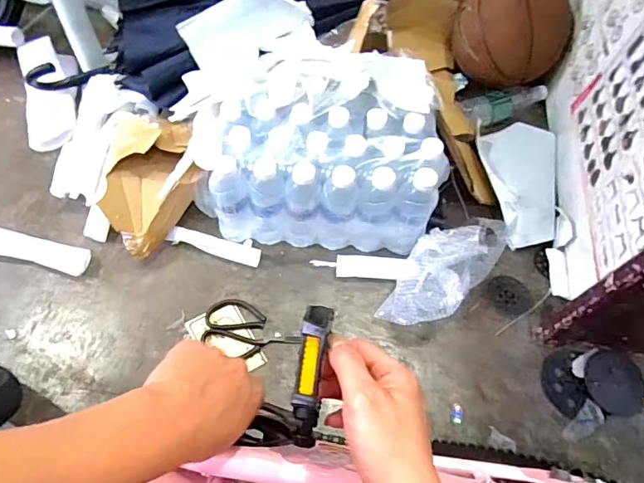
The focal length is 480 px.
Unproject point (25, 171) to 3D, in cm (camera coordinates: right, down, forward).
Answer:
(-62.3, -14.7, 95.6)

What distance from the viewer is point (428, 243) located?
81.9 cm

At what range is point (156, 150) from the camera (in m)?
0.92

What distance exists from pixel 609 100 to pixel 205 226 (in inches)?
29.83

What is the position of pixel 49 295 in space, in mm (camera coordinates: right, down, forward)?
(-491, 98, 824)

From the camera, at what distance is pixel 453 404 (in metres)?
0.79

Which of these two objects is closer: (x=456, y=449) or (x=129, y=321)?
(x=456, y=449)

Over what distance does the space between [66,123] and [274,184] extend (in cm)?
54.3

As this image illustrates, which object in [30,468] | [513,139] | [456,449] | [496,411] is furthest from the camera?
[513,139]

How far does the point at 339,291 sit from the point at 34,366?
0.53 metres

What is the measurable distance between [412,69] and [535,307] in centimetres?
46.6

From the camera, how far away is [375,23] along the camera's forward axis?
0.79m

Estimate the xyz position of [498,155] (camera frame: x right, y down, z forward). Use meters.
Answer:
(0.368, -0.181, 1.030)

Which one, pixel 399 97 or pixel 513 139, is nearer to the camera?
pixel 399 97

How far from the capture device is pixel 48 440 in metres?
0.25

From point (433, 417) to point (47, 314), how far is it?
0.68 metres

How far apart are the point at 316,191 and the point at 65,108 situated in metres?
0.63

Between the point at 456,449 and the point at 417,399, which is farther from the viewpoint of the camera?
the point at 456,449

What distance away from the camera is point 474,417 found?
78.2 cm

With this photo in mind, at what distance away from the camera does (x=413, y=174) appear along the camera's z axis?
2.406ft

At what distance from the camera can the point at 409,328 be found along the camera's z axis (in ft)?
2.76

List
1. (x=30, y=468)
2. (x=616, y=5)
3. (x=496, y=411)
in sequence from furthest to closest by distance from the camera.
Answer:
(x=616, y=5) > (x=496, y=411) > (x=30, y=468)

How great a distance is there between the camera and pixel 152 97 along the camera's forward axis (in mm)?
921
